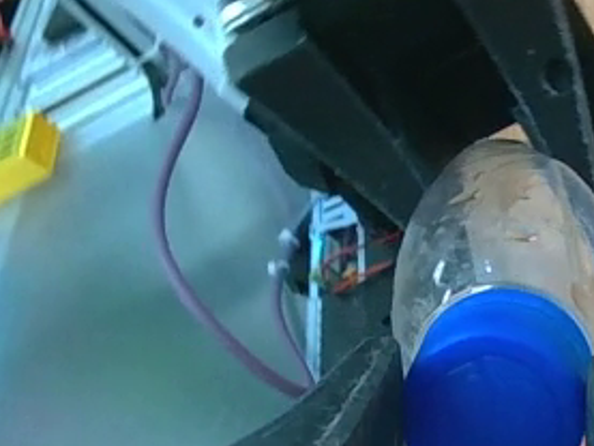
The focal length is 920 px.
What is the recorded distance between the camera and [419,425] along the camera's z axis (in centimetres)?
13.8

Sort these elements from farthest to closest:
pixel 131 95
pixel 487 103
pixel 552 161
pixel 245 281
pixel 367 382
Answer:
pixel 131 95 > pixel 245 281 > pixel 487 103 > pixel 552 161 > pixel 367 382

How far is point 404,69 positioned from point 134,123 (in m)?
0.704

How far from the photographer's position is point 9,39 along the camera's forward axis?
1.212 meters

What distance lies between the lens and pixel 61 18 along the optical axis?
1146mm

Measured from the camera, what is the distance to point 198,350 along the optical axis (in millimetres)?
661

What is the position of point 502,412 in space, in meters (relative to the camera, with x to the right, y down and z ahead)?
(0.031, 0.028, 0.134)

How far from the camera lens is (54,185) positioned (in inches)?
36.72

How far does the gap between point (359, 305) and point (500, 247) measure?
1.363 feet

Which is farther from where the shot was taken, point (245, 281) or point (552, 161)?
point (245, 281)

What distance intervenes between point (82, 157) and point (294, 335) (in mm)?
404

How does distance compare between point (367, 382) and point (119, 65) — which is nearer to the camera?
point (367, 382)

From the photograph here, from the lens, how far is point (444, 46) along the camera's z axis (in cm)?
22.7

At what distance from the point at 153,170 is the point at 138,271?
0.113m

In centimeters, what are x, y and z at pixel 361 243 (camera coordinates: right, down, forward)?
(4.4, 1.4, 61.3)

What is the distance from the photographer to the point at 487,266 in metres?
0.166

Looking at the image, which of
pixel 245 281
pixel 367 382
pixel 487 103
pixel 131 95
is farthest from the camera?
pixel 131 95

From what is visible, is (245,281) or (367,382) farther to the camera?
(245,281)

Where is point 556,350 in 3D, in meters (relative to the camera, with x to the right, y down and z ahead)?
(0.039, 0.019, 0.133)

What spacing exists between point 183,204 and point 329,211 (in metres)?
0.166

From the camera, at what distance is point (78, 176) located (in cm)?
91.7

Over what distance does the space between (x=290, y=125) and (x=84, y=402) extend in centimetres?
53.0

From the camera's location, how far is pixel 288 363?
596 mm
